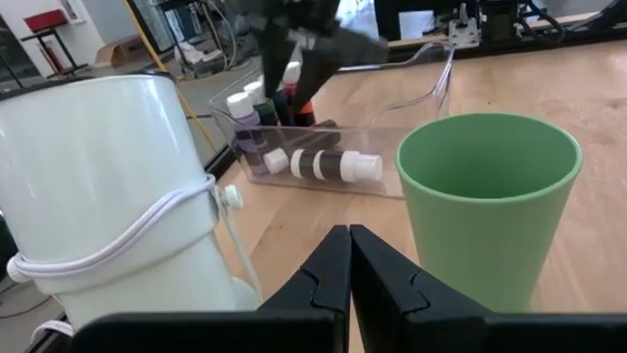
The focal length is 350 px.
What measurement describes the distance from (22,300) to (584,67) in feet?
7.147

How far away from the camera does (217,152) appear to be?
1.601ft

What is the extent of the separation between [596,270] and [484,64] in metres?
0.434

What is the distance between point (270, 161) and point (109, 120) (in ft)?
0.787

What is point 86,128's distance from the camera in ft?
0.528

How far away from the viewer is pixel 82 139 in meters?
0.160

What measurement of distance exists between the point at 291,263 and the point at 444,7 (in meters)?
0.863

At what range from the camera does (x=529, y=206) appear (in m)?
0.147

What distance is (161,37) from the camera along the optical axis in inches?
188.38

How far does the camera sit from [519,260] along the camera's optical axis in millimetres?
168

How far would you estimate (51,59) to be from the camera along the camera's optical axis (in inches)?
210.07

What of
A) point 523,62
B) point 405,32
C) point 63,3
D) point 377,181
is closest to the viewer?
point 377,181

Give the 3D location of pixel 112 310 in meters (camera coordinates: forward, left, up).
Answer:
(0.178, 0.103, -0.068)

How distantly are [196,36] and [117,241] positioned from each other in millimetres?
5017

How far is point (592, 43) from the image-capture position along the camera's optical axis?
1.806ft

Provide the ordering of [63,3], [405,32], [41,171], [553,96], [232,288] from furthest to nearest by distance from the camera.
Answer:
1. [63,3]
2. [405,32]
3. [553,96]
4. [232,288]
5. [41,171]

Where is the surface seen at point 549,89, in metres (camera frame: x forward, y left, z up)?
(0.464, -0.314, 0.116)

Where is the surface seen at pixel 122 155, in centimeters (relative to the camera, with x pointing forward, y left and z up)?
(17.0, 9.3, 1.0)

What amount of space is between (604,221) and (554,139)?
15.4 cm

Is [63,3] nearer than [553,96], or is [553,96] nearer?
[553,96]

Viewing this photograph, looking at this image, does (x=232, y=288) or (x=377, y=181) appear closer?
(x=232, y=288)

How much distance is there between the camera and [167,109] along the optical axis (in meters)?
0.194
